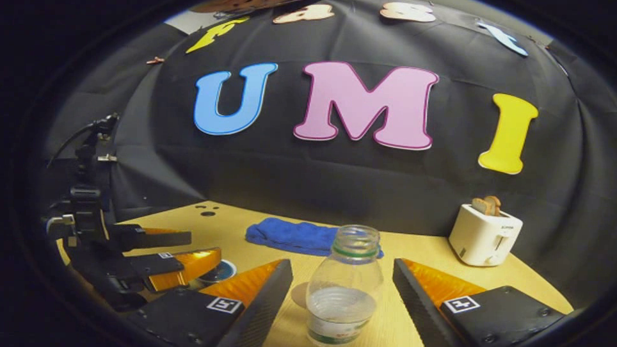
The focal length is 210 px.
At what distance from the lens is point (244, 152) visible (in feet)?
2.097

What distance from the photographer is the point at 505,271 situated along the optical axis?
0.277 m

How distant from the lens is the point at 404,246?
483mm

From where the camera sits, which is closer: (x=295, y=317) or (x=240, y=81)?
(x=295, y=317)

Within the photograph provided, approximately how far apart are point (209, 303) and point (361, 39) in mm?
708

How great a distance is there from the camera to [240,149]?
640 millimetres

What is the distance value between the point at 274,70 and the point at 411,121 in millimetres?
451

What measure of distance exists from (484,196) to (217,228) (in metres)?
0.817

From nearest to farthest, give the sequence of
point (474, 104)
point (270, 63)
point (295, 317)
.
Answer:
point (295, 317) < point (474, 104) < point (270, 63)

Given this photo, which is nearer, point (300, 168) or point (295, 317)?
point (295, 317)

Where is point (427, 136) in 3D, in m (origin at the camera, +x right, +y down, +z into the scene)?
(0.326, -0.126, 0.488)

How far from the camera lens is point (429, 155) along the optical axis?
0.500m

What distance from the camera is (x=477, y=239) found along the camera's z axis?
336 mm

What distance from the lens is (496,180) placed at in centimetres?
44.6

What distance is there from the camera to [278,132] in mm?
598

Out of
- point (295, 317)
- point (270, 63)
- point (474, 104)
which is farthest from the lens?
point (270, 63)

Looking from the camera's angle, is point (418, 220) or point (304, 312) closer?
point (304, 312)

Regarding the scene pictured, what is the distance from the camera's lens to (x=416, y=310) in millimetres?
74

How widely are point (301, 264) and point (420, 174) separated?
422 mm

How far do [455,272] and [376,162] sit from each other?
393 millimetres

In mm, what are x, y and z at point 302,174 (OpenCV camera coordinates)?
(-18, 3, 602)

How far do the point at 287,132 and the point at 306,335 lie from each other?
55.4 centimetres

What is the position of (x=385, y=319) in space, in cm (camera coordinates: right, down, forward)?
(10.3, 24.5, 21.0)
